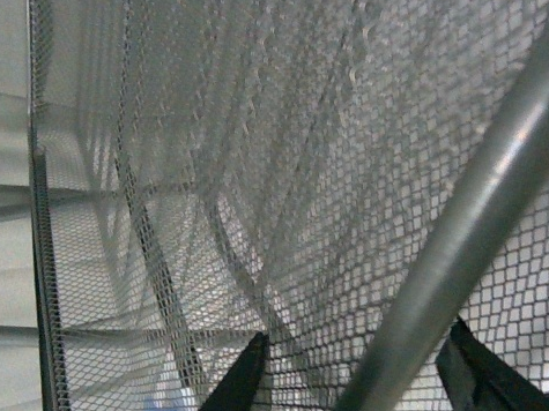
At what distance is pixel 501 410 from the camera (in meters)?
0.071

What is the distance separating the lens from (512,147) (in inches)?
3.92

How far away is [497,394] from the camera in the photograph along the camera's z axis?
72 mm

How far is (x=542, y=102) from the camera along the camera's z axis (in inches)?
3.79

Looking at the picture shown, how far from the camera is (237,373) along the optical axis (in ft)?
0.269

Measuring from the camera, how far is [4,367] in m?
0.443

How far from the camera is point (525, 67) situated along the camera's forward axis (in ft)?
0.324

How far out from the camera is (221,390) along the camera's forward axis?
0.255 feet

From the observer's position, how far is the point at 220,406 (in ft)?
0.241
